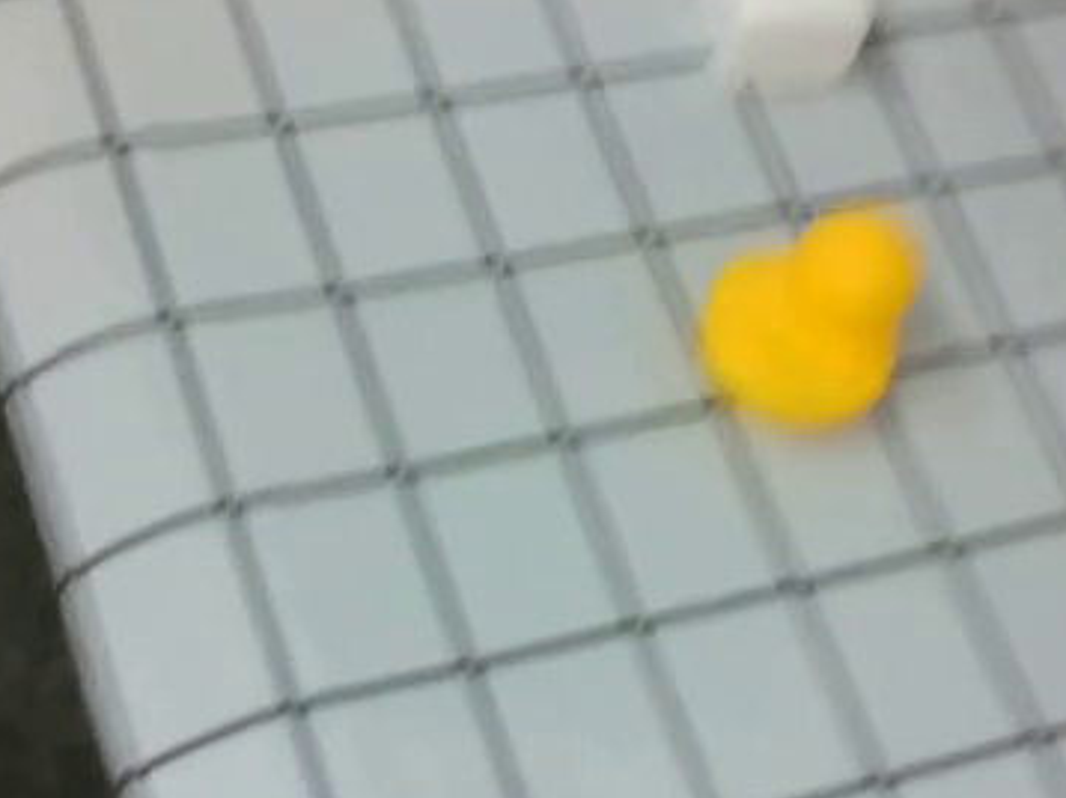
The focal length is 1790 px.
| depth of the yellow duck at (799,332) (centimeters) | 41.5 |
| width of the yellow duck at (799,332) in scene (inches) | 1.7 |
